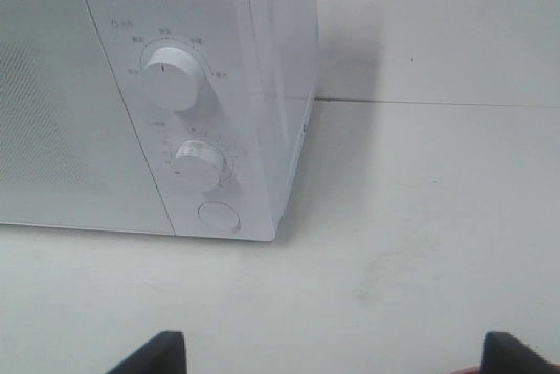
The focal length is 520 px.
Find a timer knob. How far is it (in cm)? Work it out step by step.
Position in the image: (201, 167)
Opposite edges: (180, 146), (218, 184)
Span in pixels = sqrt((218 - 180)^2 + (184 - 146)^2) = 54 px
Actual span: about 3.8 cm
Depth = focal length * actual span / span in pixels = 520 * 3.8 / 54 = 36.6 cm
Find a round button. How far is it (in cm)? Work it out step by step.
Position in the image: (173, 75)
Opposite edges: (159, 105), (186, 51)
Span in pixels = sqrt((186 - 159)^2 + (105 - 51)^2) = 60 px
Actual span: about 4.0 cm
Depth = focal length * actual span / span in pixels = 520 * 4.0 / 60 = 34.7 cm
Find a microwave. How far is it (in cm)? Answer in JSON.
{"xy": [154, 115], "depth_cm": 37.8}
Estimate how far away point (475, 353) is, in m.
0.40
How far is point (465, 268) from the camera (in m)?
0.46
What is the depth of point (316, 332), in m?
0.42
